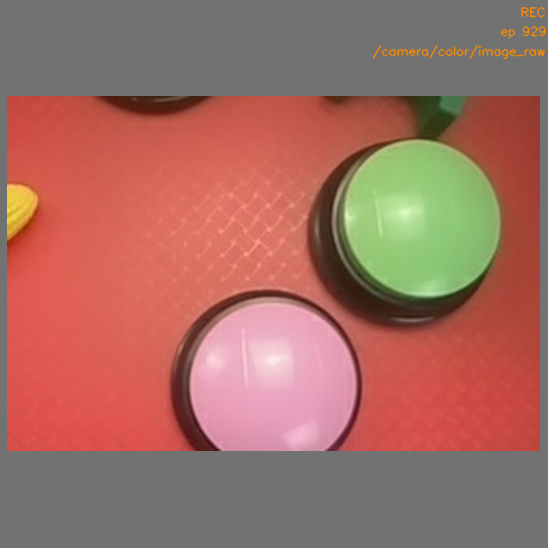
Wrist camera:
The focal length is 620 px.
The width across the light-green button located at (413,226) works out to 7.4 centimeters.
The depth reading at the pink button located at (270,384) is 26.5 centimeters.
